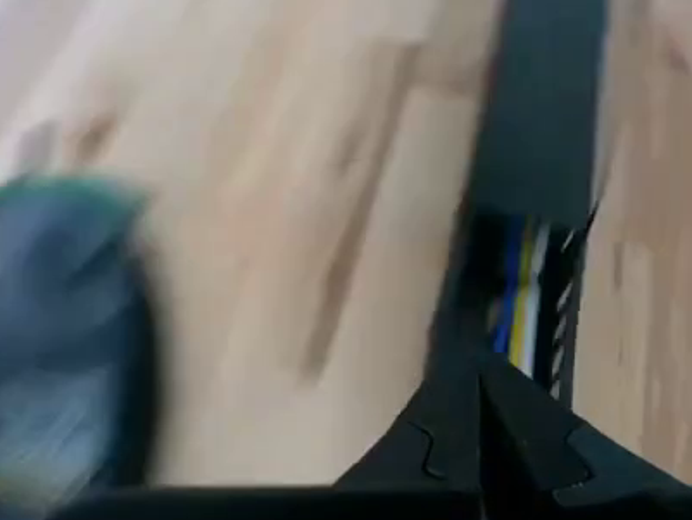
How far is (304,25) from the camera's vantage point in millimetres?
321

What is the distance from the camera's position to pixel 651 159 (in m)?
0.28

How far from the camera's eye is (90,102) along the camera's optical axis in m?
0.30

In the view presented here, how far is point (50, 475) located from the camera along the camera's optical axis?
0.20 meters

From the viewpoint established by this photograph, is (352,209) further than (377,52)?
No

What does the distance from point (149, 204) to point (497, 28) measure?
0.703 ft

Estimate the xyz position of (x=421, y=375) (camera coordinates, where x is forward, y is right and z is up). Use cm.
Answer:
(22.8, 3.2, -4.8)

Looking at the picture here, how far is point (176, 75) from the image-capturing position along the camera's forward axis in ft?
1.00

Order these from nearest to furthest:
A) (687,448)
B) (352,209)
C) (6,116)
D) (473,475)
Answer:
(473,475) → (687,448) → (352,209) → (6,116)

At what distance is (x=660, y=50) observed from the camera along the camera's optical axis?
1.028 feet

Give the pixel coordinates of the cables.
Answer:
(522, 294)

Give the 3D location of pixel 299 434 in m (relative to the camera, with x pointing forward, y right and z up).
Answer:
(0.218, -0.017, -0.068)

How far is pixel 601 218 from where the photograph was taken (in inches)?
10.27

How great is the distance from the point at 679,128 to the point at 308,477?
26.1 cm

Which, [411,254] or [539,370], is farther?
[411,254]

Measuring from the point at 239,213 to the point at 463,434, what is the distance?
0.21m

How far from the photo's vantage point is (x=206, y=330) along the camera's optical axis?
23.9cm

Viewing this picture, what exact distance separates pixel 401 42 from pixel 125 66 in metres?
0.14
